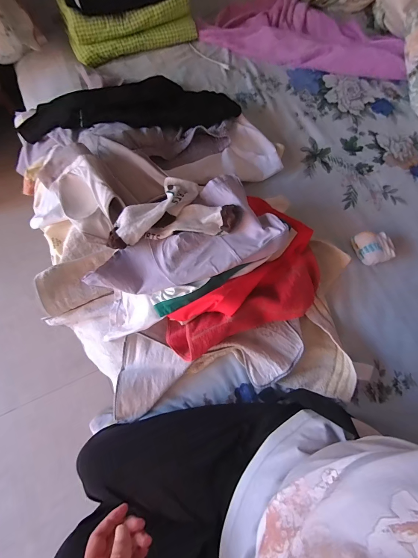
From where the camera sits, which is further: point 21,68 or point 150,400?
point 21,68

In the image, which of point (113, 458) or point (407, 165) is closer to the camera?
point (113, 458)

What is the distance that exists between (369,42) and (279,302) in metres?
0.825

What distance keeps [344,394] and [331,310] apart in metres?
0.154

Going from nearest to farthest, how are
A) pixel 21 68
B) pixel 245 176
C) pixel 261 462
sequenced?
pixel 261 462 < pixel 245 176 < pixel 21 68

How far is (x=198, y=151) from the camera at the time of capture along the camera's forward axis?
629 mm

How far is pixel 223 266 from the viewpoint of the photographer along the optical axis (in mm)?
467

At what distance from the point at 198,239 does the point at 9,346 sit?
3.077 feet

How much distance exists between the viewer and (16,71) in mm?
833

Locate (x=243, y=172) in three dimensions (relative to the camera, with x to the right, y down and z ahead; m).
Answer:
(0.084, -0.256, 0.645)

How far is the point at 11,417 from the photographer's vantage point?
938 millimetres

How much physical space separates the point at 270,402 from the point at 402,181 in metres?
0.608

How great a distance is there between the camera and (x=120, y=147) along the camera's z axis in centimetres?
52.7

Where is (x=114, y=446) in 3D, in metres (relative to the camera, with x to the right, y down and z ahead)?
(-0.159, 0.282, 0.454)

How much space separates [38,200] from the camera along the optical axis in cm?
65.4

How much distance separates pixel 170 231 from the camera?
488 millimetres

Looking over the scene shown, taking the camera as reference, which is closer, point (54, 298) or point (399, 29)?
point (54, 298)

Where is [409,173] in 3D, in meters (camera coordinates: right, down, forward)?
(0.495, -0.259, 0.663)

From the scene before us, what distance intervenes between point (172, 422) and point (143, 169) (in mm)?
484

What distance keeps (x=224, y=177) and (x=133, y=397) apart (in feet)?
1.467

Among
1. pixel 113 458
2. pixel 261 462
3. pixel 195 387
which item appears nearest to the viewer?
pixel 261 462

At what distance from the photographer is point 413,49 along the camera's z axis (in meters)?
0.695

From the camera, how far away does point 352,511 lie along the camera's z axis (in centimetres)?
20.2
